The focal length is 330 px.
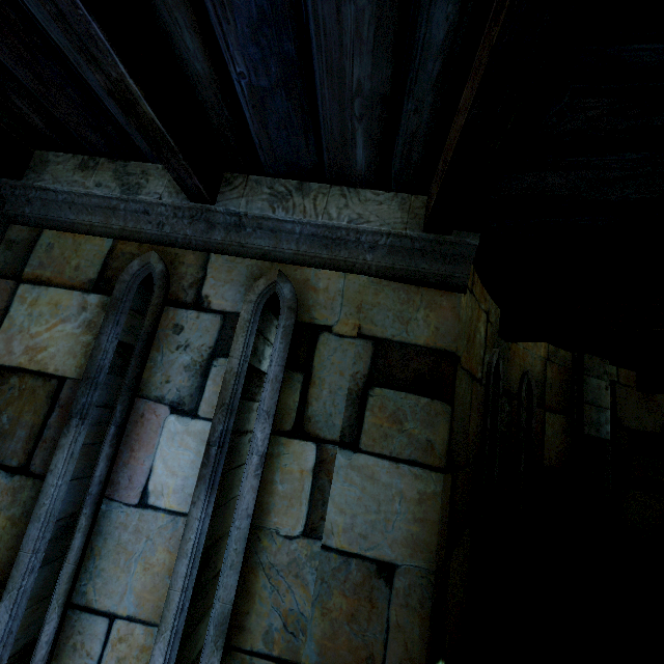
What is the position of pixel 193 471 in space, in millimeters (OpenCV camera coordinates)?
(-878, 884, 2104)

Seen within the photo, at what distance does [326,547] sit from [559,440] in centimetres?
342

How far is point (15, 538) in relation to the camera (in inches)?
81.3

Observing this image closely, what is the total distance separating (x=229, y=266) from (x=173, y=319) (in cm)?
55

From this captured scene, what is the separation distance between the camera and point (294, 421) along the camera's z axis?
2.14 m

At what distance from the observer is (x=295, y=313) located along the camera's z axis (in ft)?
7.48

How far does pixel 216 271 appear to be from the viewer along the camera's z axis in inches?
96.3

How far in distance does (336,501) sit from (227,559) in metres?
0.71

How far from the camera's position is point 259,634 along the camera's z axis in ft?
6.12

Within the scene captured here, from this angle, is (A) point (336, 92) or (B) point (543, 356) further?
(B) point (543, 356)

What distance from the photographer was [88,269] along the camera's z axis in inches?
98.9

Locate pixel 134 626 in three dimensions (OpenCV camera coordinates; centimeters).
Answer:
(-114, 169, 191)

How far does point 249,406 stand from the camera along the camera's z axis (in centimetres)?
244

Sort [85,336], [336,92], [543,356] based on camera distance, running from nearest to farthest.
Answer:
[336,92] → [85,336] → [543,356]

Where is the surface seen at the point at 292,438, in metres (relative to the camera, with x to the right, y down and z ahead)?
(-0.25, 0.68, 2.12)

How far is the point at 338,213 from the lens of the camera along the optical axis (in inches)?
90.7

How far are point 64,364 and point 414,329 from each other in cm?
245

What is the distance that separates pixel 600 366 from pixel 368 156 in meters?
4.20

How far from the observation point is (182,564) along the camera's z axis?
6.35 ft

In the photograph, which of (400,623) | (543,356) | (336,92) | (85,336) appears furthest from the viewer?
(543,356)

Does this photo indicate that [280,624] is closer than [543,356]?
Yes

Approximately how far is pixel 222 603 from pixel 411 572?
42.8 inches

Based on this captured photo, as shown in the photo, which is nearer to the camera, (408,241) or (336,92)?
(336,92)
